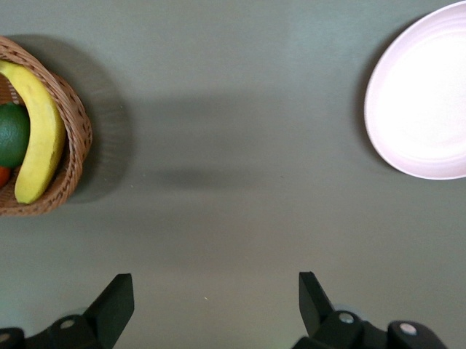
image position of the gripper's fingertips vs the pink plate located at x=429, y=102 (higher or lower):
lower
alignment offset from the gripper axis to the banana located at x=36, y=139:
0.247 m to the left; 0.084 m up
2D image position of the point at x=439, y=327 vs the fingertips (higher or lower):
lower
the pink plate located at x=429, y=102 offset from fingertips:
0.249 m to the right; 0.128 m up; 0.188 m forward
